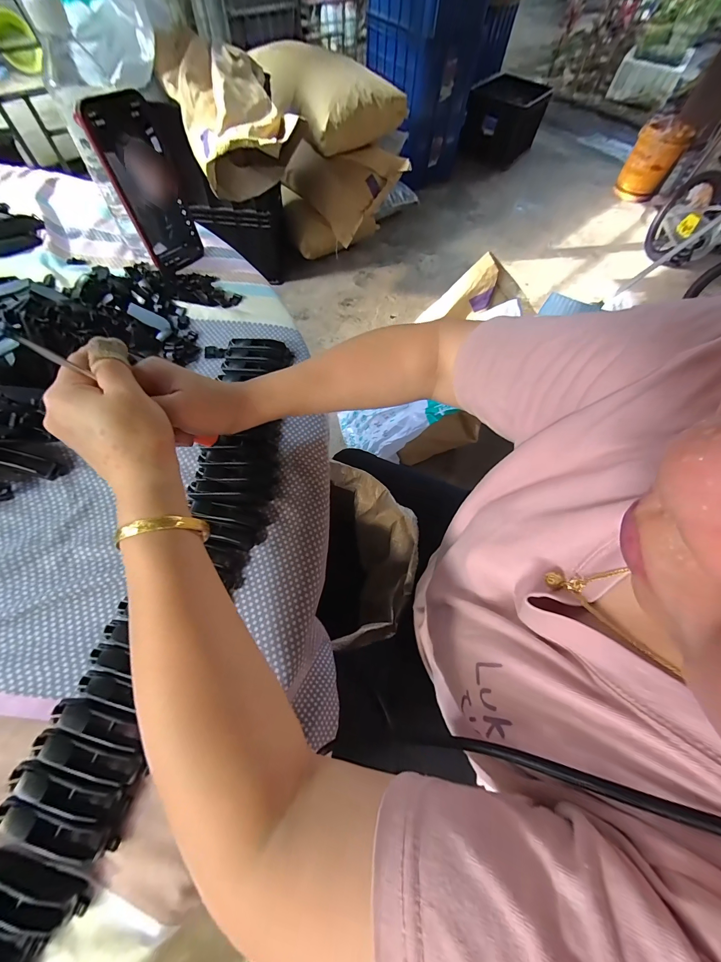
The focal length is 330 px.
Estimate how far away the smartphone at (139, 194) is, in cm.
40.0
